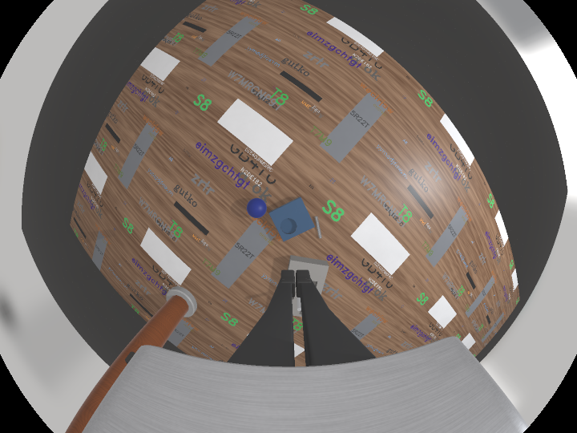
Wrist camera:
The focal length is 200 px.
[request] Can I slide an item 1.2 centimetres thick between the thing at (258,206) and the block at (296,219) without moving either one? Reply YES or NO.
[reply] NO
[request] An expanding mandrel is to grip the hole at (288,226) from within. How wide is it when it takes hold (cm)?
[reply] 3.2 centimetres
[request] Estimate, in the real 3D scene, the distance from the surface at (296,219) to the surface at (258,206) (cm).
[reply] 7.7 centimetres
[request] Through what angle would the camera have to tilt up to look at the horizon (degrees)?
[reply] 80 degrees
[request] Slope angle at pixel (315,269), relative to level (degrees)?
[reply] 2 degrees
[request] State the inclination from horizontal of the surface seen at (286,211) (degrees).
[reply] 1 degree
